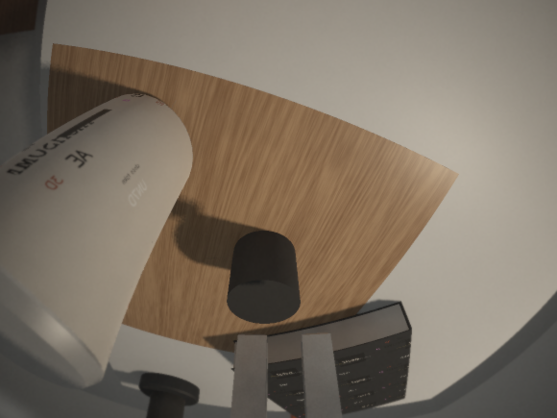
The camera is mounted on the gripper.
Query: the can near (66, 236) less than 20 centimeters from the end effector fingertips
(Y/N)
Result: Y.
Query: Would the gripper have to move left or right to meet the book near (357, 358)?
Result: right
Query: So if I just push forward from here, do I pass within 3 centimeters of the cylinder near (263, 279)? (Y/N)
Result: Y.
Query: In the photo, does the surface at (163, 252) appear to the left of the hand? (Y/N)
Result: Y.
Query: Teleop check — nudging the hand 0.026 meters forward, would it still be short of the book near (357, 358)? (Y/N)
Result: Y.
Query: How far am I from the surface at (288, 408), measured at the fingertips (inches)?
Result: 10.9
